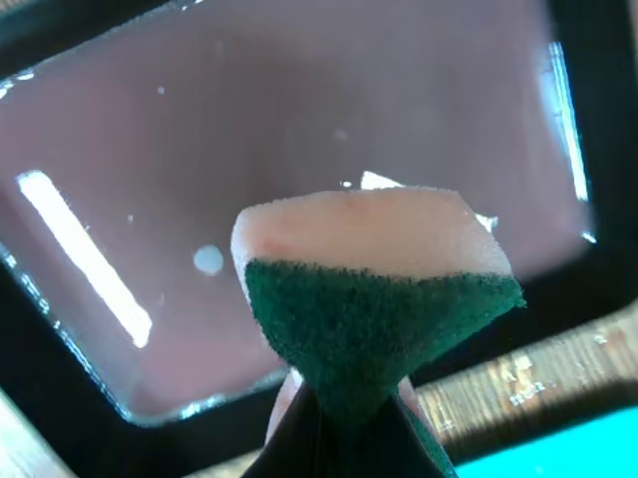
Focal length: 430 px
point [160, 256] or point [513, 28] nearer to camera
Point [513, 28].

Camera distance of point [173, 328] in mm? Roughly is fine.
~212 mm.

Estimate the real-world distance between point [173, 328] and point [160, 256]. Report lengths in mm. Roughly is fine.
~37 mm.

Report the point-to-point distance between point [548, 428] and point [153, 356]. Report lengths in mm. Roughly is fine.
~224 mm.

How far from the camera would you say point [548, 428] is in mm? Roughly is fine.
~243 mm.

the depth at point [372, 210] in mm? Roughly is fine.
~77 mm.

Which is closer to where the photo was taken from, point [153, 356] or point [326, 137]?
Point [326, 137].

